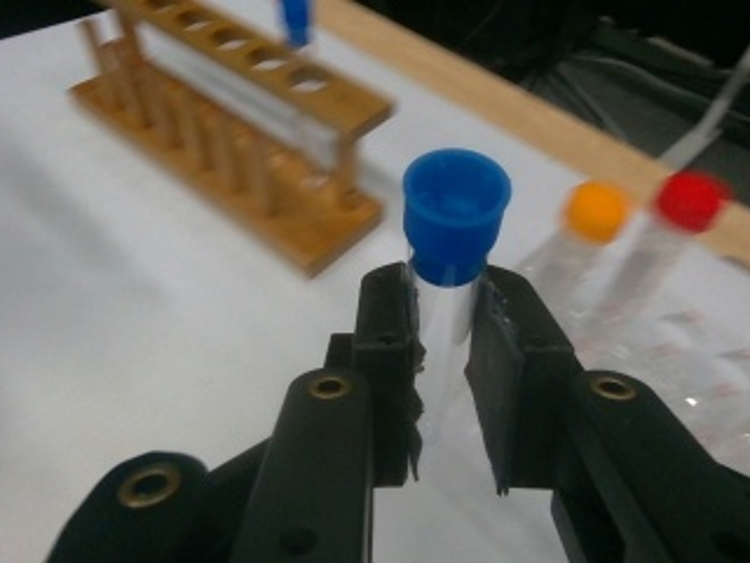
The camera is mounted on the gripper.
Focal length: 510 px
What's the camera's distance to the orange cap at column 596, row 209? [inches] around 6.6 inches
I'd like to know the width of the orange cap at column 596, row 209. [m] around 0.020 meters
